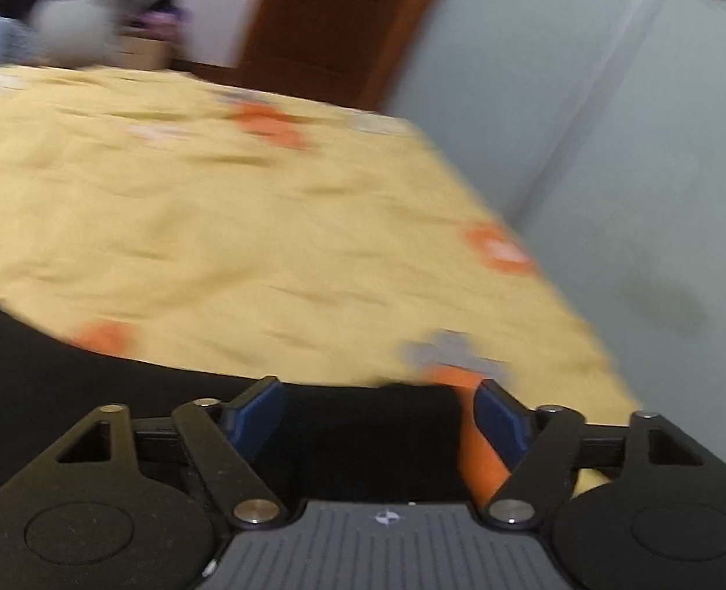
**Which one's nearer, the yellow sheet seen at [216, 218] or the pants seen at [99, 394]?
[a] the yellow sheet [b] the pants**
b

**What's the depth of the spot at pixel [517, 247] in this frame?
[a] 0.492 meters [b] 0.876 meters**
a

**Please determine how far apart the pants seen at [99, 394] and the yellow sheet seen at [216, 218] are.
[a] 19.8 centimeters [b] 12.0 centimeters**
a

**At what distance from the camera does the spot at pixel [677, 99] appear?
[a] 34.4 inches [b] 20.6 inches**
b

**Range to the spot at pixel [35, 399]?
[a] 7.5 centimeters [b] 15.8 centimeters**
b

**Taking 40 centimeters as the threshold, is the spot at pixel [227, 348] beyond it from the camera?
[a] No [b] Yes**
a

